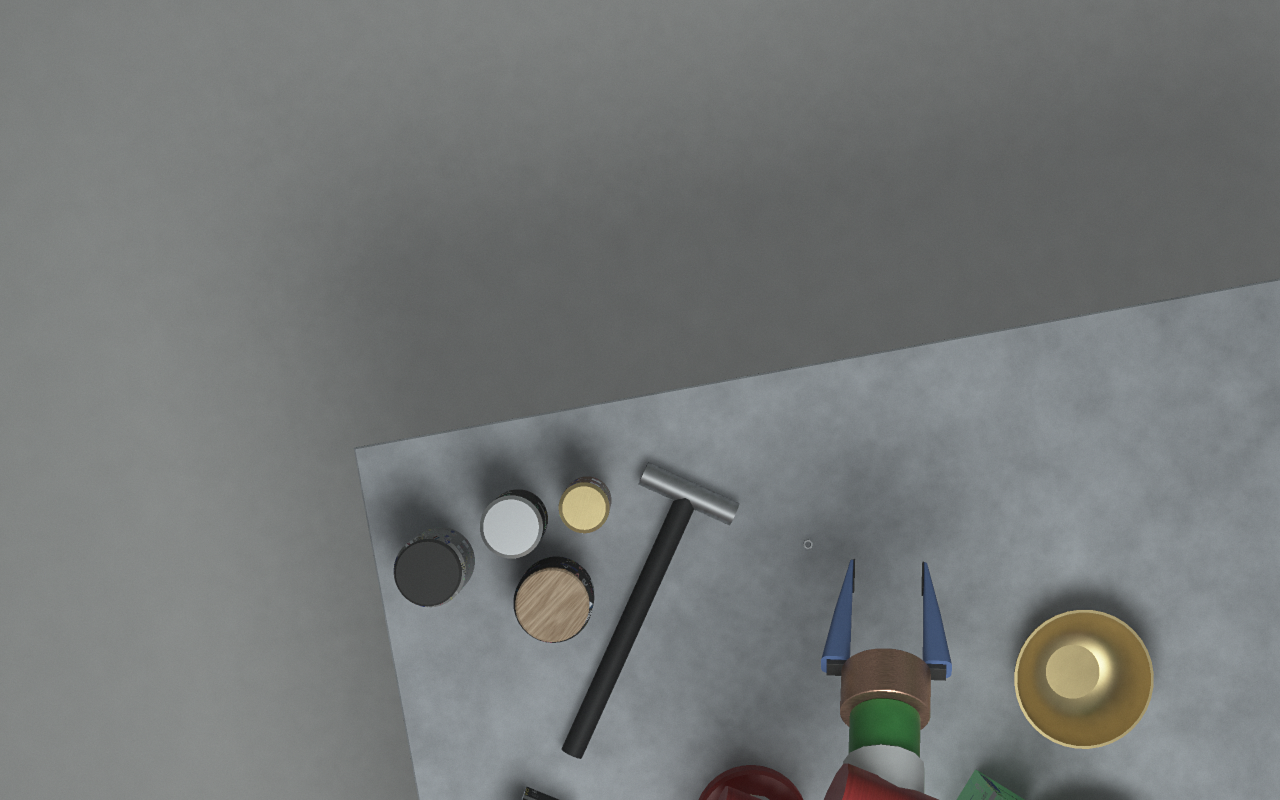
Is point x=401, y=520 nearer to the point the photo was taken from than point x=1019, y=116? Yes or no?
yes
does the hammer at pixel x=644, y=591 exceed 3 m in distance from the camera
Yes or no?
no
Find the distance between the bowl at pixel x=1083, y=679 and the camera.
Along the camera's viewing axis, the bowl at pixel x=1083, y=679 is 2.13 m out.
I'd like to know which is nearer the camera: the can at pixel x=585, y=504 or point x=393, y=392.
The can at pixel x=585, y=504 and point x=393, y=392 differ in depth, and the closer of them is the can at pixel x=585, y=504.
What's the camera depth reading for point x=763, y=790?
The range from the camera to point x=763, y=790 is 2.10 m.
